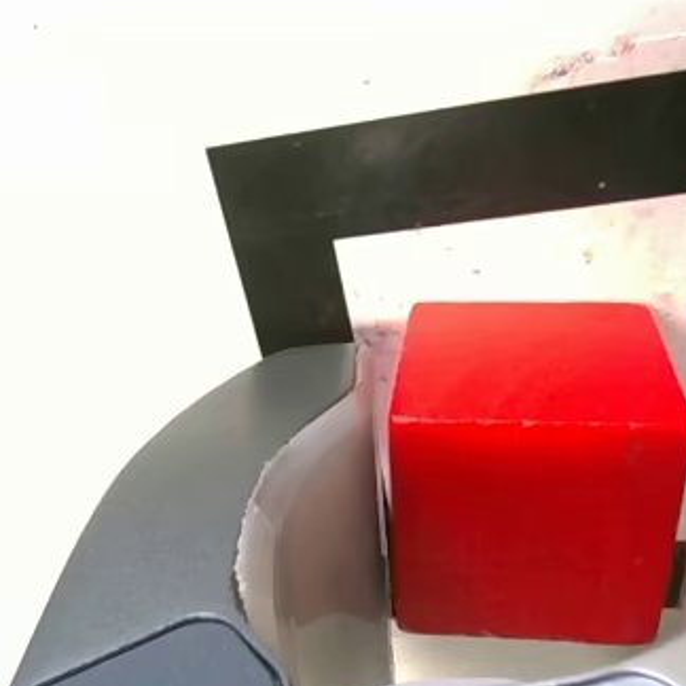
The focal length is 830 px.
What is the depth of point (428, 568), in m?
0.119
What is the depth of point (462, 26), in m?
0.121
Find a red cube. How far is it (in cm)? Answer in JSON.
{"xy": [538, 445], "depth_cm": 10.6}
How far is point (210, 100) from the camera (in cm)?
13.2
